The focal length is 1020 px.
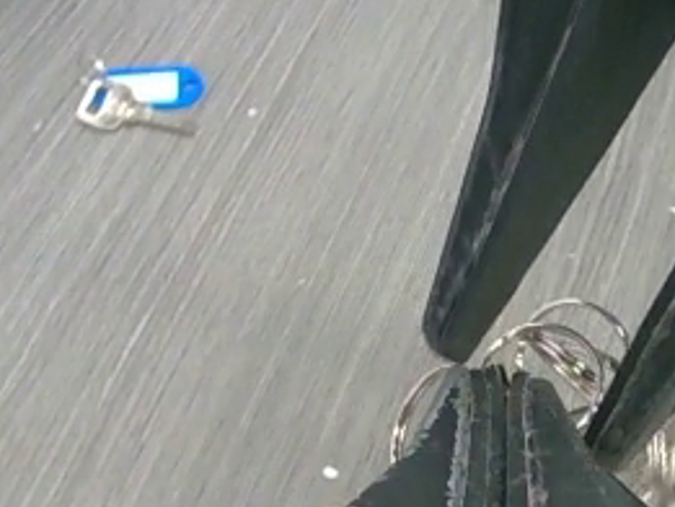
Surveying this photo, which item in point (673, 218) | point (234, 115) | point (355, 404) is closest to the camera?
point (355, 404)

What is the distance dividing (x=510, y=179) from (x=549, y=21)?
0.022 metres

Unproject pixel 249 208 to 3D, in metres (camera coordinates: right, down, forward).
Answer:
(-0.035, -0.019, 0.439)

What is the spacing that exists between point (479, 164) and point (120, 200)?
325mm

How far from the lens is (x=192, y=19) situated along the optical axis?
49.8cm

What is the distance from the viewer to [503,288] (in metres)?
0.154

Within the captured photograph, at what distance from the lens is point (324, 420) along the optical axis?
0.385 metres

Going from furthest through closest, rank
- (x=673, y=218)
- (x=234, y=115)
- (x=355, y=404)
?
(x=234, y=115) > (x=673, y=218) > (x=355, y=404)

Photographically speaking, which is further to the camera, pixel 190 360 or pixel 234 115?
pixel 234 115

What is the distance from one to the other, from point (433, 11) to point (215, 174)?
0.447 feet

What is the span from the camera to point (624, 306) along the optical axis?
0.402 m

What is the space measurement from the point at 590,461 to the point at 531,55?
56 mm

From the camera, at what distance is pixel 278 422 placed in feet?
1.267

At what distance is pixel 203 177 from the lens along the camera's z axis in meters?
0.449

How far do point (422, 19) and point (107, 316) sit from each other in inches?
8.01

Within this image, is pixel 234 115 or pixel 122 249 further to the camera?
pixel 234 115

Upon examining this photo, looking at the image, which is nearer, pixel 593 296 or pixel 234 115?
pixel 593 296

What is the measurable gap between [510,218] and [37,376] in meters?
0.298

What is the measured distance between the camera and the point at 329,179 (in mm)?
444

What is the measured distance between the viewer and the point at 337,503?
1.209ft

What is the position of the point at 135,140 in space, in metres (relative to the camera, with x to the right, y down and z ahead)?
(-0.085, -0.048, 0.462)

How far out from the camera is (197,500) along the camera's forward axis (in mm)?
373

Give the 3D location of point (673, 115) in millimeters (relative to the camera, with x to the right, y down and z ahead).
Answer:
(155, -65, 453)
